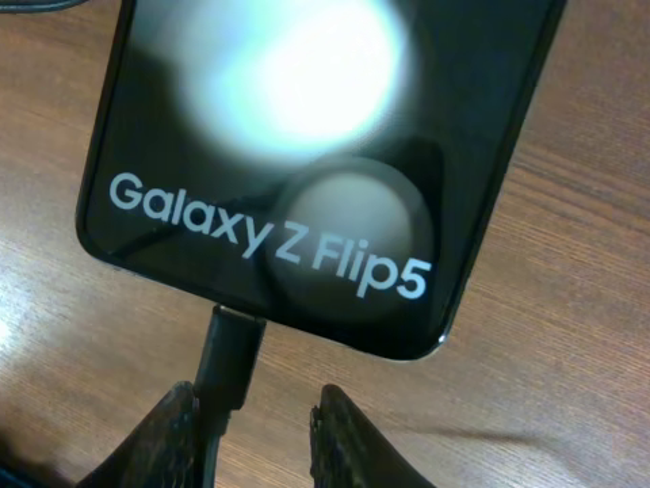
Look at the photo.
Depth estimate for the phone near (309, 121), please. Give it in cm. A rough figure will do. about 7cm
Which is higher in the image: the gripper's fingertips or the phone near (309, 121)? the phone near (309, 121)
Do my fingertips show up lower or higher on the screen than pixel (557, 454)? higher
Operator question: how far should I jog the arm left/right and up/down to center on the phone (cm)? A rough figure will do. 1cm right, then 6cm up
